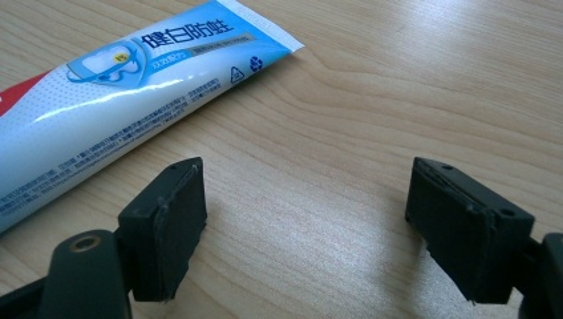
Query: What's the distance between point (x=165, y=275) and the tube at (x=126, y=93) in inches? No need to be exact.
Result: Somewhere around 3 inches.
Query: What distance is the tube at (x=126, y=93) from the camera at in inches? No need to be exact.
Result: Estimated at 4 inches.
Query: I'd like to know the distance between point (x=464, y=114) and point (x=402, y=241). (Unit: inches) No need to be exact.
Result: The distance is about 3 inches.
Query: Which one is more distant from the lens: point (x=402, y=241) or point (x=464, y=114)?
Result: Point (x=464, y=114) is further away.
Query: What's the camera depth reading for point (x=286, y=261) in inches? No need to be exact.
Result: Roughly 4 inches.
